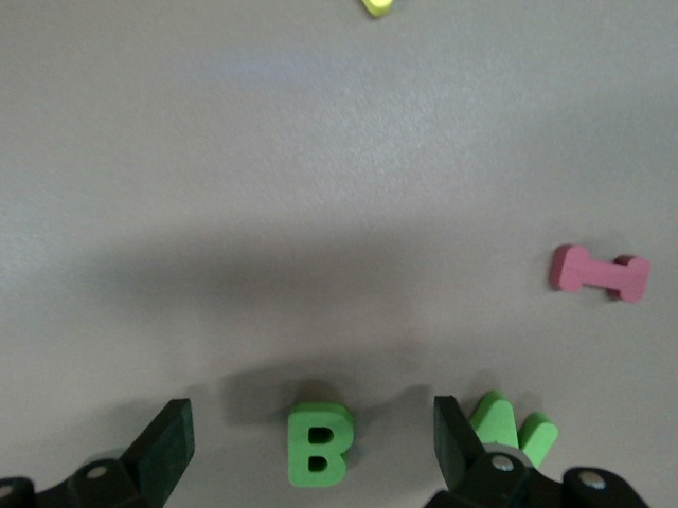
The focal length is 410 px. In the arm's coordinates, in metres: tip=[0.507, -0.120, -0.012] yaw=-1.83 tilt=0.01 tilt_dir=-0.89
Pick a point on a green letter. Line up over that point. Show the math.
Green letter: pixel (319, 425)
Where the gripper would land: (314, 404)
Gap right in the image ≈ 0.002 m
Gap up in the image ≈ -0.003 m
Image right, in the arm's axes = (cos(yaw), sin(yaw)) = (cos(-1.83), sin(-1.83)) = (-0.256, -0.967)
Image up, in the arm's axes = (-sin(yaw), cos(yaw)) = (0.967, -0.256)
Move = gap right × image right + gap up × image up = 0.002 × (-0.256, -0.967) + (-0.003) × (0.967, -0.256) = (-0.003, -0.001) m
Goal = tip + move = (0.507, -0.120) + (-0.003, -0.001) = (0.504, -0.121) m
Length of the move = √((-0.003)² + (-0.001)²) = 0.003 m
Already lined up (within 0.02 m)? 0.003 < 0.02, so yes
